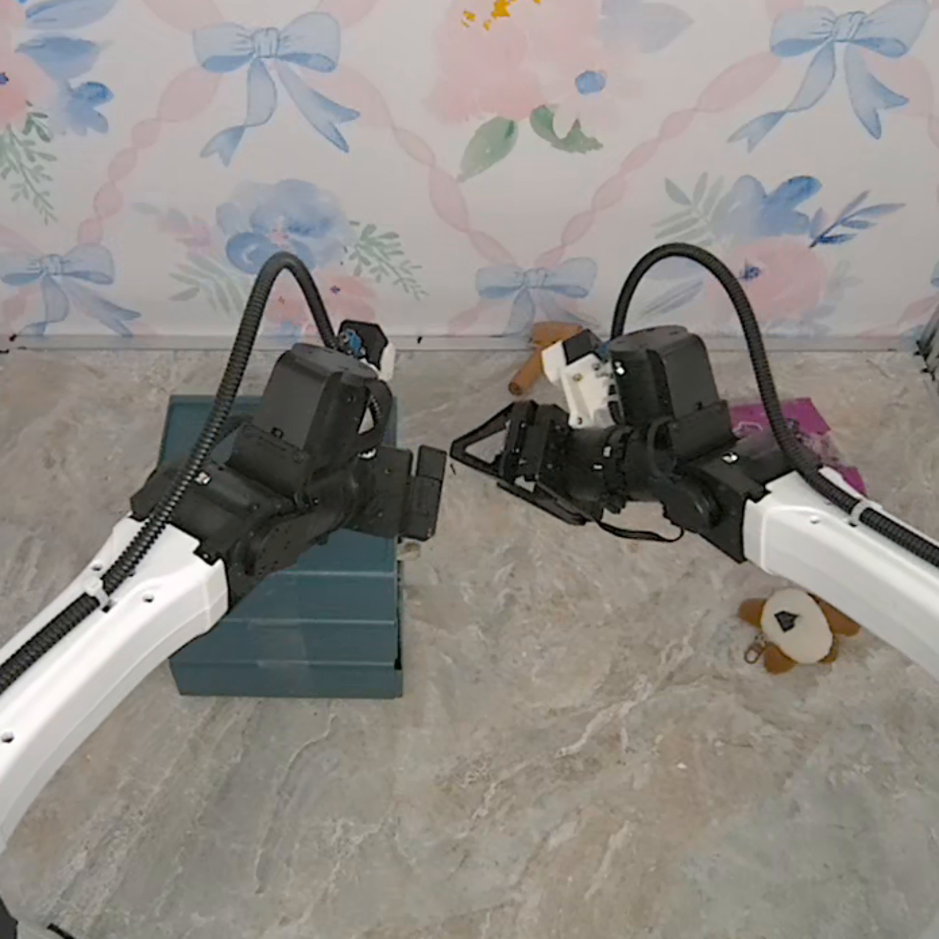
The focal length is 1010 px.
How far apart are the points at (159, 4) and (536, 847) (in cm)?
84.3
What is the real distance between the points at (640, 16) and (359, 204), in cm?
34.8
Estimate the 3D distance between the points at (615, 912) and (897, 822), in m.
0.27
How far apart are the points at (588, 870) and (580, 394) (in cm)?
40.2
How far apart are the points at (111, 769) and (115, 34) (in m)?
0.69
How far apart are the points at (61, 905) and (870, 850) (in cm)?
68.4
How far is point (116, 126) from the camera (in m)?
1.05
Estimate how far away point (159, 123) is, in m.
1.05
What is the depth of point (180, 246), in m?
1.16
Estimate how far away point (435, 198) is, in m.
1.12
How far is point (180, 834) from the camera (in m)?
0.87
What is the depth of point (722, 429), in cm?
70.1
